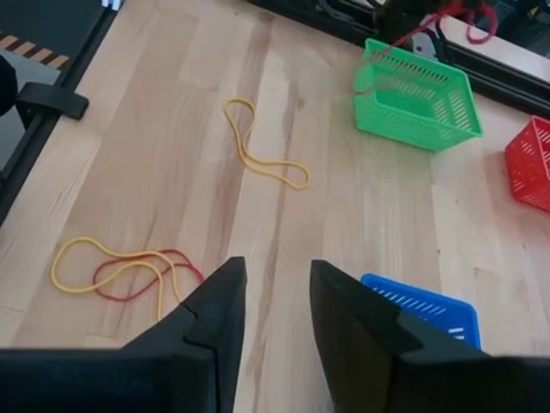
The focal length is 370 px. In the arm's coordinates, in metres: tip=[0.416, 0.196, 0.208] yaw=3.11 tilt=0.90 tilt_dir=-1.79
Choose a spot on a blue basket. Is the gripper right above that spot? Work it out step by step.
Blue basket: at (448, 313)
Going straight down, the gripper lands at: (196, 361)
Offset right in the image ≈ 0.217 m
Offset up in the image ≈ 0.041 m
Image right, in the arm's axes = (cos(yaw), sin(yaw)) = (cos(3.11), sin(3.11)) = (-1.000, 0.032)
Image up, in the arm's axes = (-sin(yaw), cos(yaw)) = (-0.032, -1.000)
Move = offset right × image right + offset up × image up = 0.217 × (-1.000, 0.032) + 0.041 × (-0.032, -1.000) = (-0.218, -0.034) m
New position = tip + move = (0.416, 0.196) + (-0.218, -0.034) = (0.198, 0.162) m
Distance to move = √((-0.218)² + (-0.034)²) = 0.221 m
Lined up (within 0.02 m)? 0.221 ≥ 0.02, so no
